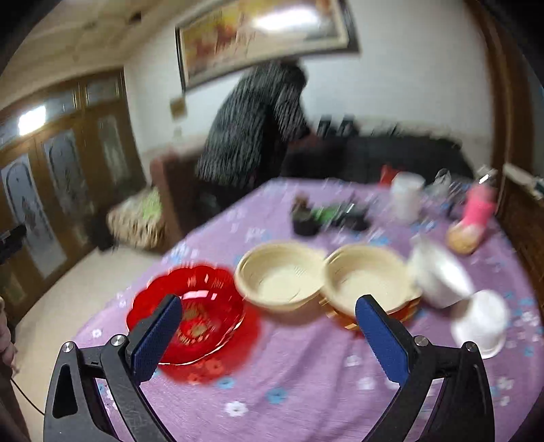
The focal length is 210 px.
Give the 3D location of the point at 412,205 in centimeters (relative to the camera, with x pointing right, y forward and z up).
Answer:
(33.5, 39.9, 6.8)

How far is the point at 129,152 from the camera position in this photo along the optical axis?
8.359 ft

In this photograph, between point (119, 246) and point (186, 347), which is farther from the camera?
point (119, 246)

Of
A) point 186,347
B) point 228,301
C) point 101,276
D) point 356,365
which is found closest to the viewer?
point 356,365

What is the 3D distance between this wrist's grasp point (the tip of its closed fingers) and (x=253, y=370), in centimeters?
16.4

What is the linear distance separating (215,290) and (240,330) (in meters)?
0.089

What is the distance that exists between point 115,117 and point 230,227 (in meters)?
3.255

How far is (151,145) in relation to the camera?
2.552m

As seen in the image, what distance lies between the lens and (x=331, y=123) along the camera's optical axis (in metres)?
1.416

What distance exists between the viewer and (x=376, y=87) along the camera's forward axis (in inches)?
44.65

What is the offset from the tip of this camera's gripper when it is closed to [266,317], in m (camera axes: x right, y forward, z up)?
(-0.004, 0.165, -0.086)

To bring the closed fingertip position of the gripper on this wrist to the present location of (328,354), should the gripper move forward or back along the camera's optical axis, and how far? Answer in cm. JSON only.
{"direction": "forward", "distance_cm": 9.6}

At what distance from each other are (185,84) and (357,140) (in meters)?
1.956

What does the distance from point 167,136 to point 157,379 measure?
2.871 m

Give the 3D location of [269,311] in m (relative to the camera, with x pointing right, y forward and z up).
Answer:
(0.000, 0.302, -0.117)

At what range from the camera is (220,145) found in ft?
2.508

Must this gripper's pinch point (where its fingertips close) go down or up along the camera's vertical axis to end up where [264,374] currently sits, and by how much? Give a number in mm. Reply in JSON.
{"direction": "down", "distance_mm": 135}

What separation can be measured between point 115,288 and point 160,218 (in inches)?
31.80

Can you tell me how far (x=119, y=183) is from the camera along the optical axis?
8.234 feet

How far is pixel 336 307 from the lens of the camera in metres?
0.250

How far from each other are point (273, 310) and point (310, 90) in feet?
5.623

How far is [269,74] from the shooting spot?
74.5cm

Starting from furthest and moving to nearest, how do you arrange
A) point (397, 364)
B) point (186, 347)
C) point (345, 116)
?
1. point (345, 116)
2. point (186, 347)
3. point (397, 364)

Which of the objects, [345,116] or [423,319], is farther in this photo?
[345,116]

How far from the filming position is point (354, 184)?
133.3 cm

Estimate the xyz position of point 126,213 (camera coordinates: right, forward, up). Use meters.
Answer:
(-1.591, 1.931, 0.241)

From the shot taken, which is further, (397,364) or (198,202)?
(198,202)
